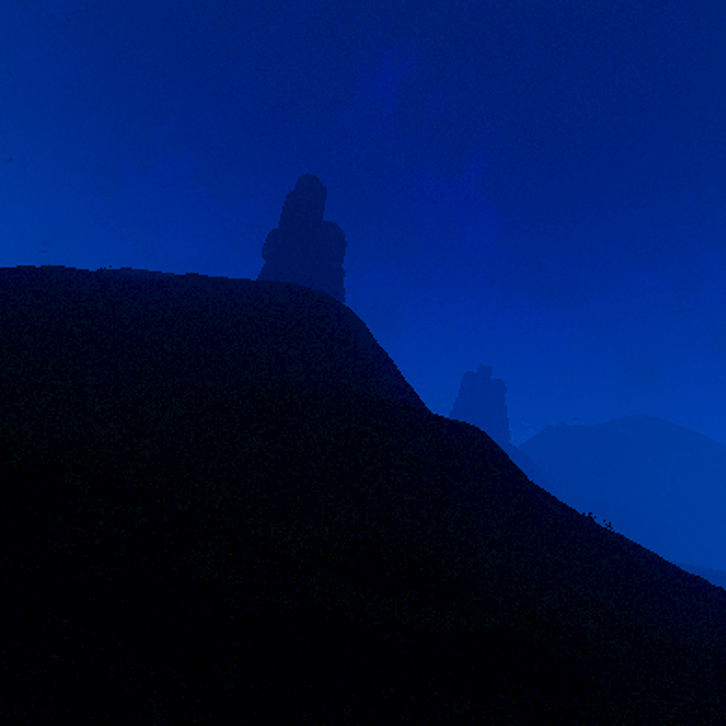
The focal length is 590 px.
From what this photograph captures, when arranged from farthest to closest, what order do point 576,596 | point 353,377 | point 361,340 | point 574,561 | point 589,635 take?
point 361,340 > point 353,377 > point 574,561 > point 576,596 > point 589,635

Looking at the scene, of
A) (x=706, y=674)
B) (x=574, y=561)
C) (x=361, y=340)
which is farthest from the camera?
(x=361, y=340)

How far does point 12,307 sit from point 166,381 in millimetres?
11260

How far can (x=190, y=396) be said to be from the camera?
1001 inches

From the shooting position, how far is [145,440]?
20763 millimetres

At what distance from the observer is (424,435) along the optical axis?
28.2 metres

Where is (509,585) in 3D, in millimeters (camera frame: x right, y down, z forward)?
(5557, 8458, 22514)

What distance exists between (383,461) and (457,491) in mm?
4656

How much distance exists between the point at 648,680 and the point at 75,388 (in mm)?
23041

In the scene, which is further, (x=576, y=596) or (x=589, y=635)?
(x=576, y=596)

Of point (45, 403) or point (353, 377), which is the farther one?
point (353, 377)

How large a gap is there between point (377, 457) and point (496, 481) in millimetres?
8397

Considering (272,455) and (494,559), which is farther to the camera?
(494,559)

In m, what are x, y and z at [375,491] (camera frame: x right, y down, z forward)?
(0.49, 4.80, 22.15)

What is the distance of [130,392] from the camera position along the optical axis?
998 inches

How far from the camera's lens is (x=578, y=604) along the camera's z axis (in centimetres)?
2219

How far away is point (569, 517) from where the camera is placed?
101 ft

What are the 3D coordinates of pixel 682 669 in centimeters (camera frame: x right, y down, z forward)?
(1071, 1029, 1998)

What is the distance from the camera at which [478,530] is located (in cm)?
2608

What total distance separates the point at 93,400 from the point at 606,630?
20932 millimetres

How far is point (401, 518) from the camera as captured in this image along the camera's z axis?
2120cm

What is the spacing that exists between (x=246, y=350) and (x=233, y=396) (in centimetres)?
868

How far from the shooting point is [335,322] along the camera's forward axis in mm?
45216
